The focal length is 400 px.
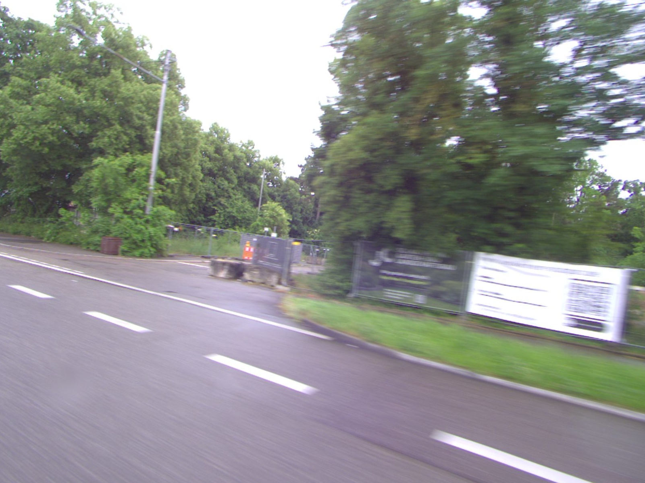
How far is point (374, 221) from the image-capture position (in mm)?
11679

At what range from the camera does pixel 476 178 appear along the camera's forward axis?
1121cm

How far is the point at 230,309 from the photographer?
366 inches

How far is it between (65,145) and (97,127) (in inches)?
82.1

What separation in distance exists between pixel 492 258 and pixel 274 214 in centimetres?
3596

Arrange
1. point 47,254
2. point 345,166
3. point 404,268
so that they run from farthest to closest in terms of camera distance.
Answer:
point 47,254 → point 404,268 → point 345,166

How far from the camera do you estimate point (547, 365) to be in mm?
6694

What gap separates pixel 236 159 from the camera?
52139 mm

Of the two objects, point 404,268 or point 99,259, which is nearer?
point 404,268

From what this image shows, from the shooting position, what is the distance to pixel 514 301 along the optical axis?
438 inches

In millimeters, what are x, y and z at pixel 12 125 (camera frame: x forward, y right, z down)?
(20713, -16586, -5963)

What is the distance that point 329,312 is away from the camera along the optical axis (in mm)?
8735

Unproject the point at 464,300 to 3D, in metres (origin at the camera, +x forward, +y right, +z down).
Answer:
(11.75, 4.11, 1.66)

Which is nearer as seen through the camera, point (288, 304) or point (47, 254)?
point (288, 304)

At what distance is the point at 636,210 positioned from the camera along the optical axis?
8292 centimetres

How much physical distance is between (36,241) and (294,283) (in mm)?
15191

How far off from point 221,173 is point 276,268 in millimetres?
34002

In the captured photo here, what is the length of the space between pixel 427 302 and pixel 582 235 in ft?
20.2

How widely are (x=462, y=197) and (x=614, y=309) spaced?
4.51m

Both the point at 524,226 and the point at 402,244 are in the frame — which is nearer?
the point at 524,226

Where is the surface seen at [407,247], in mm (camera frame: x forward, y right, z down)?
(12220, 2566, 188)

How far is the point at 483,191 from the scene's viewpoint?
1060cm

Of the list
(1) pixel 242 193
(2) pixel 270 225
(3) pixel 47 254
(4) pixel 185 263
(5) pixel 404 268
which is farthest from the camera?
(1) pixel 242 193
